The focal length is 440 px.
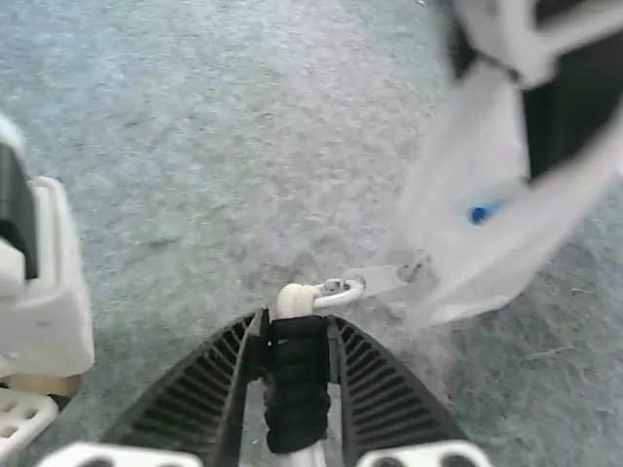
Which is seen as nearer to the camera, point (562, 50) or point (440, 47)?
point (562, 50)

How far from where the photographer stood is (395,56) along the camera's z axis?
0.427 meters

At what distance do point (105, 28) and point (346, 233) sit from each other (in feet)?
0.849

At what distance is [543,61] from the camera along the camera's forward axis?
0.110 meters

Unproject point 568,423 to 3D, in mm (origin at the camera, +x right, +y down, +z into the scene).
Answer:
(144, 111, 257)

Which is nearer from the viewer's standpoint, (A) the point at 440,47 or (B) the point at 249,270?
(B) the point at 249,270

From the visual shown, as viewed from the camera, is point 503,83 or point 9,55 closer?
point 503,83

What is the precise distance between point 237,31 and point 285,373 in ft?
1.165

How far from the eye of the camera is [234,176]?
308 millimetres

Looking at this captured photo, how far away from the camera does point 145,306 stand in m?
0.235

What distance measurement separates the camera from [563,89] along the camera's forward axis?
116mm

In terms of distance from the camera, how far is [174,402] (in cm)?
8.8

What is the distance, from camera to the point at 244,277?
25.8 cm

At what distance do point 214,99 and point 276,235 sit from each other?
139 millimetres

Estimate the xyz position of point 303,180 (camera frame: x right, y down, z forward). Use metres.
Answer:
(-0.013, -0.038, 0.314)

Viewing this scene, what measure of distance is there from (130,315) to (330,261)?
11.8 centimetres

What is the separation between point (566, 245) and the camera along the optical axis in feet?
1.099
